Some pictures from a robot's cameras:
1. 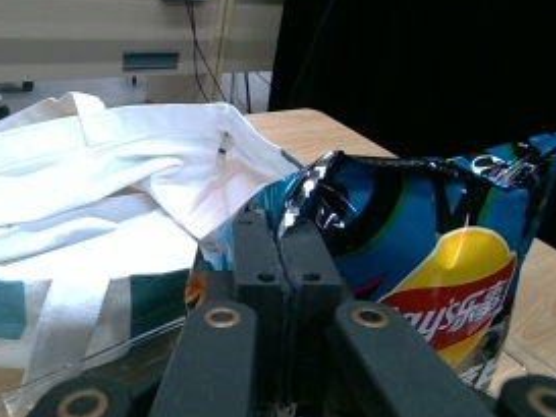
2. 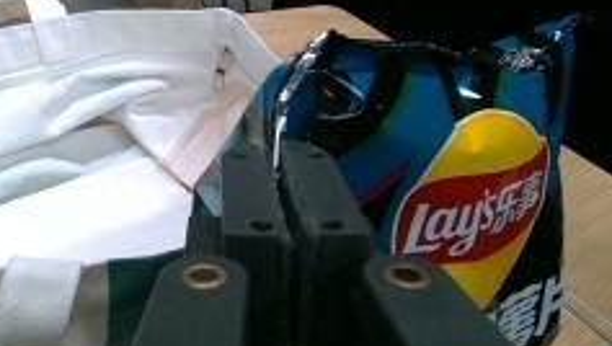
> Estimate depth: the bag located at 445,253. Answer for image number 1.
0.126 metres
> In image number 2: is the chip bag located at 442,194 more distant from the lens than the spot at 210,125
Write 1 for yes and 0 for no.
0
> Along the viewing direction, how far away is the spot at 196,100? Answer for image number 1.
1.790 metres
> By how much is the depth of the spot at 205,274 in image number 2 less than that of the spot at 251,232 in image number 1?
0.035 metres
